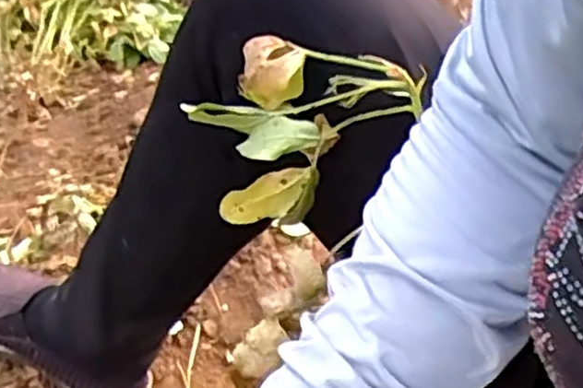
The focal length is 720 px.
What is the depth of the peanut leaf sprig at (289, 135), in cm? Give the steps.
Opposite edges: (179, 108), (422, 108)
Real span ≈ 13.7 cm
Apparent span = 422 - 179 = 243 px
Depth = focal length × real span / apparent span = 720 × 13.7 / 243 = 40.6 cm
